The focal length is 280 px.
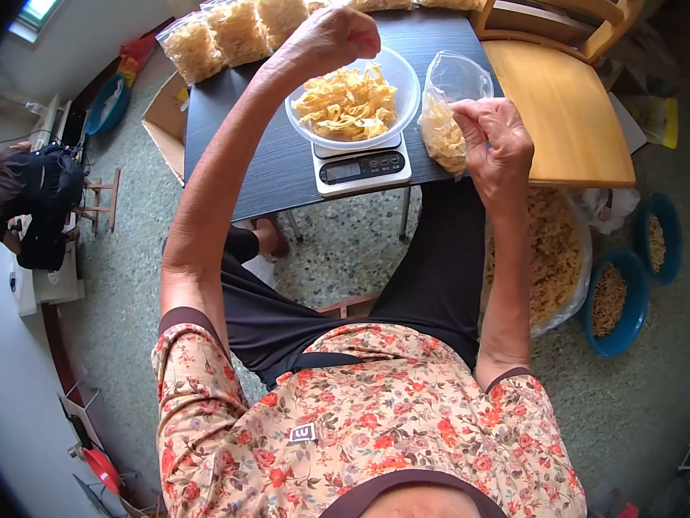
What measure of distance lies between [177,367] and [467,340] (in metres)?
0.42

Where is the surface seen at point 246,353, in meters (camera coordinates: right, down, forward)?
(-0.187, 0.175, 0.477)

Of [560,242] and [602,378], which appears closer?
[560,242]

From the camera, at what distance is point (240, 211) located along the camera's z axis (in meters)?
0.41

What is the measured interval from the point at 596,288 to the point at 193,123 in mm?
1345

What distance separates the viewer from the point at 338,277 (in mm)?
923

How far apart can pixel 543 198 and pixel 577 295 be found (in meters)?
0.31

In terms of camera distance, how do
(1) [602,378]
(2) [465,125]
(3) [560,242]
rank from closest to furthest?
(2) [465,125], (3) [560,242], (1) [602,378]

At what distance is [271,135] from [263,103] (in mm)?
214

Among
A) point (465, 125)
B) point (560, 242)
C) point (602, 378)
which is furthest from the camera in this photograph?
point (602, 378)

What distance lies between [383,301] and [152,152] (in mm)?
1403

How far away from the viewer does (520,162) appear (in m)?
0.21

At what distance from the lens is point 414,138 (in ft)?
1.26

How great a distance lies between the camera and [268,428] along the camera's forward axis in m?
0.20

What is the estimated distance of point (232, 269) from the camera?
0.52 metres

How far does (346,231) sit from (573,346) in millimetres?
1055

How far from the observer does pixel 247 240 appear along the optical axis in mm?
746

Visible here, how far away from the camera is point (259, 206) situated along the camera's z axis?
0.41m

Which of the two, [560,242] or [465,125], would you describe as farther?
[560,242]

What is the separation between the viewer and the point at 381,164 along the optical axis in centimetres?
37.5

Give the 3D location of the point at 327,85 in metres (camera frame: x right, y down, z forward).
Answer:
(-0.028, -0.228, 0.315)

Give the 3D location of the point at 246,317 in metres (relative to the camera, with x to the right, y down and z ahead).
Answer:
(-0.182, 0.106, 0.477)
